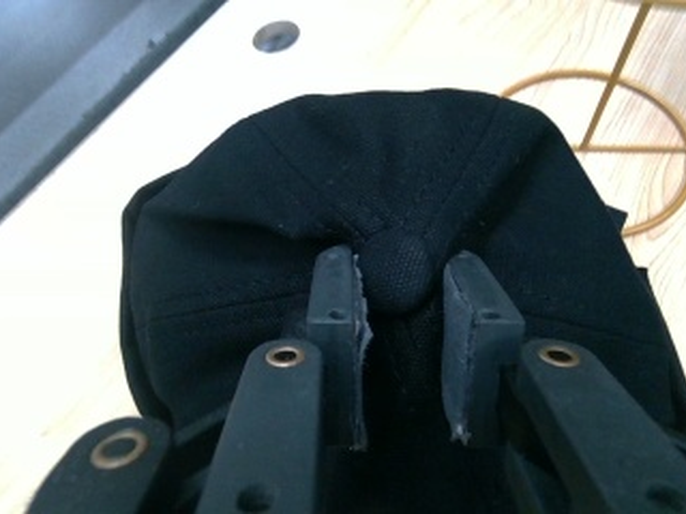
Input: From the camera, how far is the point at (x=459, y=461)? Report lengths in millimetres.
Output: I'd estimate 98 mm.
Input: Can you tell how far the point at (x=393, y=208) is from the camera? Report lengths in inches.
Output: Approximately 4.8 in.
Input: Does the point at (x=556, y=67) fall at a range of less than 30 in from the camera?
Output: yes
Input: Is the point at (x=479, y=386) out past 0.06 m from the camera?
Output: yes
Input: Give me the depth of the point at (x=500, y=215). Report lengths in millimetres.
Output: 131 mm, roughly.
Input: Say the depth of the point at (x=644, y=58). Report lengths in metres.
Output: It's 0.380 m away.
